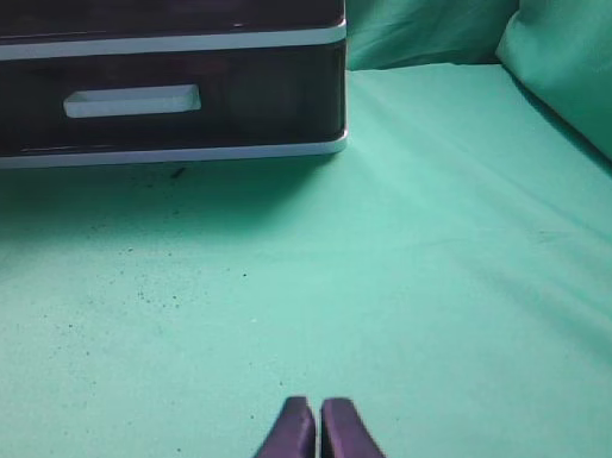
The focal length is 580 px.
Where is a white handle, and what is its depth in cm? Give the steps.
Pixel: (174, 98)
Edge pixels: (64, 105), (199, 97)
Apparent size = sqrt((199 - 64)**2 + (105 - 97)**2) = 135 px
True size ~ 9.9 cm
Distance from the camera = focal length * true size / apparent size = 580 * 9.9 / 135 = 42.5 cm
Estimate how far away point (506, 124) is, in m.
0.507
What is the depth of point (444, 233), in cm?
38.8
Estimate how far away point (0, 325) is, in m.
0.347
